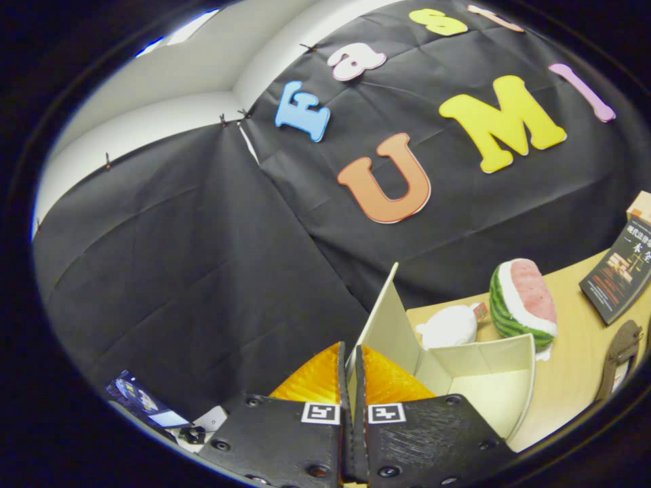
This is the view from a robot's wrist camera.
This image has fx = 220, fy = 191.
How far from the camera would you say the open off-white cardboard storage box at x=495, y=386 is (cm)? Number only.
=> 23.7
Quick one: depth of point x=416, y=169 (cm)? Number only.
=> 64.4
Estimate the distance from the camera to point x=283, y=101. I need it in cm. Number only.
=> 81.4
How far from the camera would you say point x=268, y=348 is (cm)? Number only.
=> 76.7
